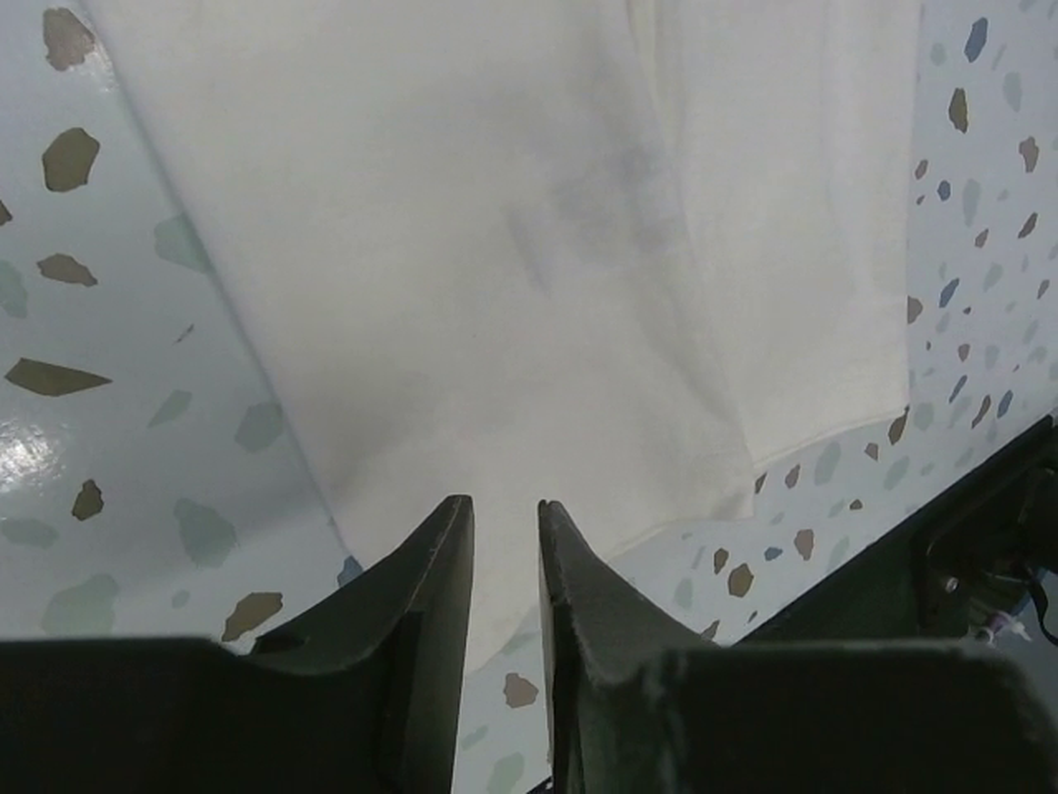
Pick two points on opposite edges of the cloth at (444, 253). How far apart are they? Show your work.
Actual size ≈ 13.4 cm
Edges: (255, 346), (666, 146)
Apparent size = √((666 - 255)² + (346 - 146)²) = 457 px
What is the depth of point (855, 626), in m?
0.34
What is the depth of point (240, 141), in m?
0.15
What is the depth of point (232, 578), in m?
0.18
